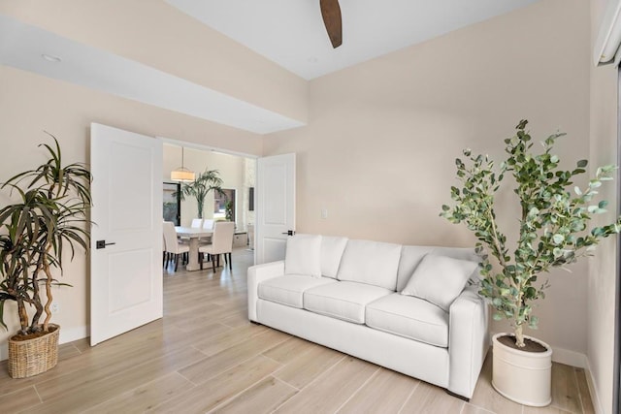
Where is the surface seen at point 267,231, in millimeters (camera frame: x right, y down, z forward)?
(-671, 377, 4602)

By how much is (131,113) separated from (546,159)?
12.6 feet

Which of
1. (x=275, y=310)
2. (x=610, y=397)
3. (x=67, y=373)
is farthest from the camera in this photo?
(x=275, y=310)

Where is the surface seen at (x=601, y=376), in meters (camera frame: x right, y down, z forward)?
(1.80, 1.05, 1.83)

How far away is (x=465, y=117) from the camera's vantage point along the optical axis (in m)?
2.96

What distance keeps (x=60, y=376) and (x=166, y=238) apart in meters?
3.97

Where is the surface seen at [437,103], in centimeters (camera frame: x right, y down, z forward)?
(135, -110, 314)

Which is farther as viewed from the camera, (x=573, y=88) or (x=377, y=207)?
(x=377, y=207)

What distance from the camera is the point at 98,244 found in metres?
2.82

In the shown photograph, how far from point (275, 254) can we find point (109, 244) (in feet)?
7.18

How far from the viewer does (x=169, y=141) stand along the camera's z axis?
364 cm

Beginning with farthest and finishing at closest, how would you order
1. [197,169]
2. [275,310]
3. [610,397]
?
[197,169], [275,310], [610,397]

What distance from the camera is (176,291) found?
4480 millimetres

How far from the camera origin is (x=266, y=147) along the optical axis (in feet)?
15.8

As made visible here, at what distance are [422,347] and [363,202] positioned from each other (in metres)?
1.89

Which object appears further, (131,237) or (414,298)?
(131,237)

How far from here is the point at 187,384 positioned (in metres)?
2.16

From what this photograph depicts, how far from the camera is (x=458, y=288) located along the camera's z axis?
2.30 m

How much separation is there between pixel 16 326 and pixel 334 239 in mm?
3007

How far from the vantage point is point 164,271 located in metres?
5.79

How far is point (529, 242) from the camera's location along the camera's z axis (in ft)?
6.19

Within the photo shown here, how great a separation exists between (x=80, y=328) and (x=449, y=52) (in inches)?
182
